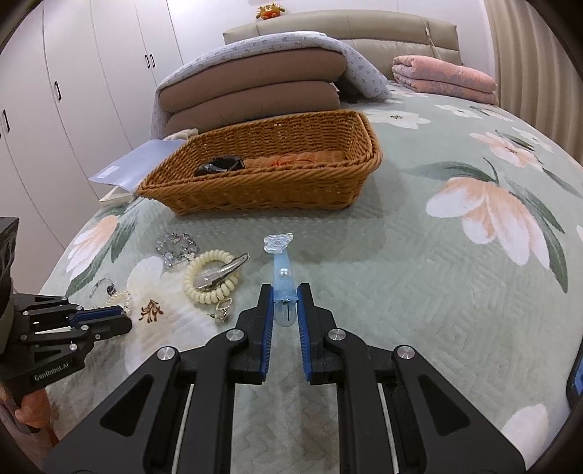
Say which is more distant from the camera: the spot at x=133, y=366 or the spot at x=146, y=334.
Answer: the spot at x=146, y=334
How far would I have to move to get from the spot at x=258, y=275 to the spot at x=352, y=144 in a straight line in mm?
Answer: 217 millimeters
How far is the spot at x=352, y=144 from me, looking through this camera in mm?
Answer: 282 millimeters
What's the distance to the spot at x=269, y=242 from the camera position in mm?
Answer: 162 millimeters
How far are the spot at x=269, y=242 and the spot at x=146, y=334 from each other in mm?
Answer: 136 millimeters
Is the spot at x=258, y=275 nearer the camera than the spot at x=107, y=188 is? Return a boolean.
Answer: true
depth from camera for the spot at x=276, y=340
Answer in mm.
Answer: 139 millimeters
